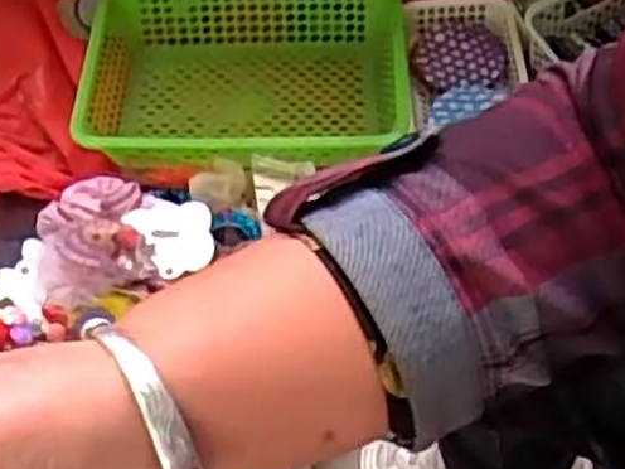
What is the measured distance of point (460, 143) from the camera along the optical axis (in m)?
0.340

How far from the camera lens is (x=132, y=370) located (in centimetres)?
27.9

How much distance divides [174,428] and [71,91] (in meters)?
0.857

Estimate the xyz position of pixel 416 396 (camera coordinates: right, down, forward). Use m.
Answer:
(0.034, 0.052, 0.314)

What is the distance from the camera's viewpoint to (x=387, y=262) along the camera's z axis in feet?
1.005

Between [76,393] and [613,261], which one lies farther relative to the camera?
[613,261]

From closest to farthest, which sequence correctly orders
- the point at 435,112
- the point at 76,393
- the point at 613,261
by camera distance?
the point at 76,393 < the point at 613,261 < the point at 435,112

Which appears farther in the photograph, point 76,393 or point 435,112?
point 435,112

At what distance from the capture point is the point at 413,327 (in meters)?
0.304

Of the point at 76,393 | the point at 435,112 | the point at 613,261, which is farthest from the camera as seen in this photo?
the point at 435,112

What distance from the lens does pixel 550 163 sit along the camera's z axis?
0.330m

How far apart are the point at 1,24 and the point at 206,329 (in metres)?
0.944

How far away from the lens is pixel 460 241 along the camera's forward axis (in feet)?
1.029

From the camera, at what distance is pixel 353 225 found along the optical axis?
31.4 cm

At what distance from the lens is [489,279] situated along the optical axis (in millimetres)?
315

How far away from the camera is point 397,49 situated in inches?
39.07

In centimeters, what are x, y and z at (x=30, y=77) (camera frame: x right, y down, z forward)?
(-31.1, -17.4, 106.4)

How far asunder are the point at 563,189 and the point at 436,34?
0.757m

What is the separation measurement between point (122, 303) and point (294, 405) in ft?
1.788

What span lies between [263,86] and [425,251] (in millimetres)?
780

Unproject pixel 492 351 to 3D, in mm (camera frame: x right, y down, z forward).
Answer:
(60, 39, 321)

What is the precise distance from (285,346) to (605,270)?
117 mm
